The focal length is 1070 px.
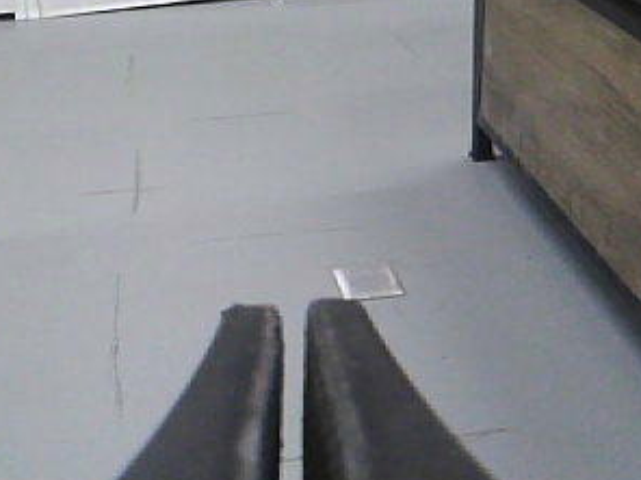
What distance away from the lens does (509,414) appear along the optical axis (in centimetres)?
170.2

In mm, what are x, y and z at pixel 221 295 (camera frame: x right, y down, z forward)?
(-187, 104, 2055)

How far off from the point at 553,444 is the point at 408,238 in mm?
679

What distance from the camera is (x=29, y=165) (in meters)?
2.646

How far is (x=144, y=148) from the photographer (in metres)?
2.715

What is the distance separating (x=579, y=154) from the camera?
1900mm

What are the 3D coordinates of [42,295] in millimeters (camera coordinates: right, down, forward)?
(-536, 106, 2081)

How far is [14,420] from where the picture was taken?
68.62 inches

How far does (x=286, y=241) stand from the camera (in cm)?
223.7

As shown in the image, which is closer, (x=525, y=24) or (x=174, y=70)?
(x=525, y=24)

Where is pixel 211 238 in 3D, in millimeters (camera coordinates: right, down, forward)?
(-230, -3, 2261)

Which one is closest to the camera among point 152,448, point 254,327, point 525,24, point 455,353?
point 152,448

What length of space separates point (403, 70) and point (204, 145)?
76.1 cm

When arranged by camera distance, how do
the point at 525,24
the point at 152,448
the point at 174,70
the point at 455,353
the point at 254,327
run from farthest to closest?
the point at 174,70, the point at 525,24, the point at 455,353, the point at 254,327, the point at 152,448

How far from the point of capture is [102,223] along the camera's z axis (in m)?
2.342

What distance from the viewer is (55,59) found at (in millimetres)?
3422

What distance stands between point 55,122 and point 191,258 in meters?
0.933

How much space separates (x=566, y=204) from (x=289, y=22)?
1900 mm

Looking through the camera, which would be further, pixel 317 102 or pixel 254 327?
pixel 317 102

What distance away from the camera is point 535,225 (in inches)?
88.76

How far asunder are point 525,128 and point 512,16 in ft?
0.757

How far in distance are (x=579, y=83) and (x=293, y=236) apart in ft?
2.289
